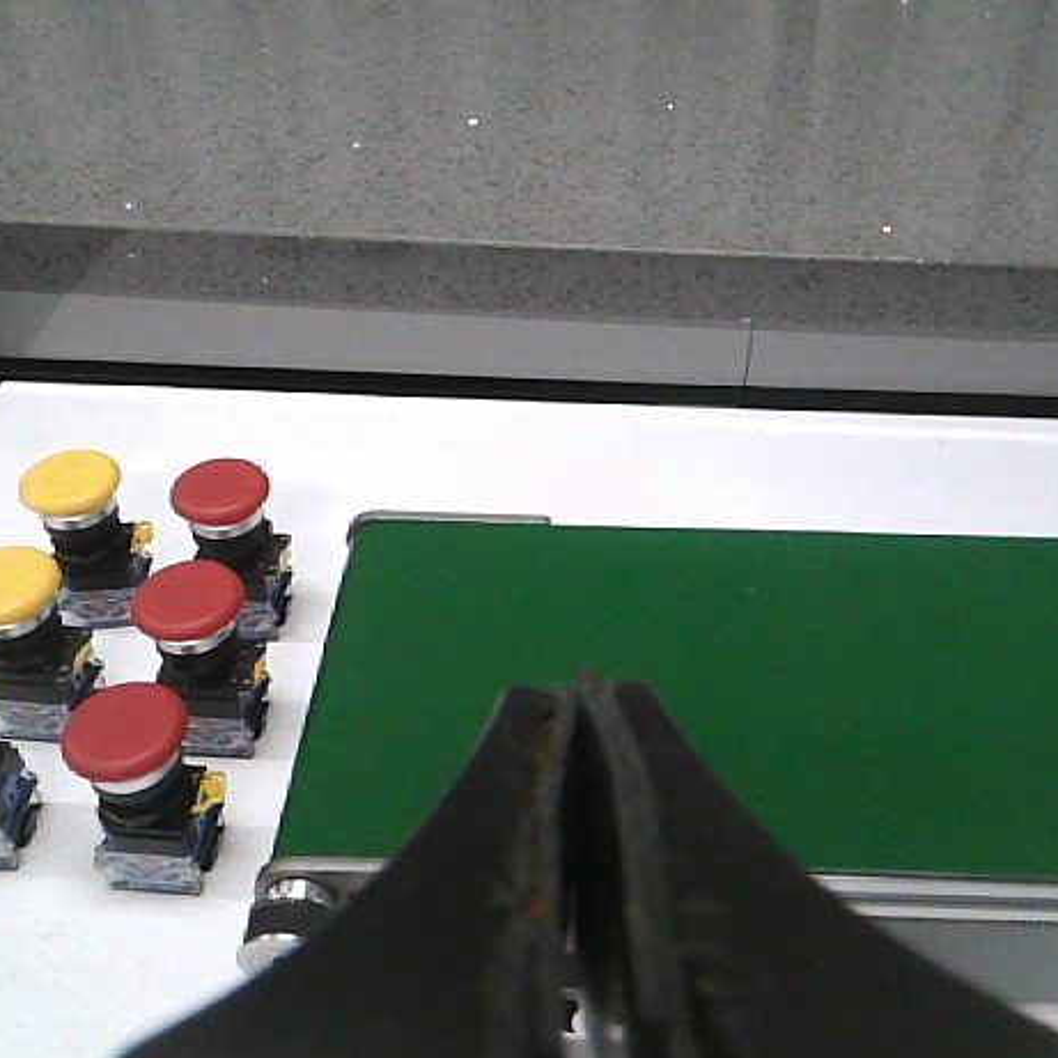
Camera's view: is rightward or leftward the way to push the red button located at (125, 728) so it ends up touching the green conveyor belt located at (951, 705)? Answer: rightward
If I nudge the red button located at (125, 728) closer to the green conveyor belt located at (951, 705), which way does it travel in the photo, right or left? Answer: right
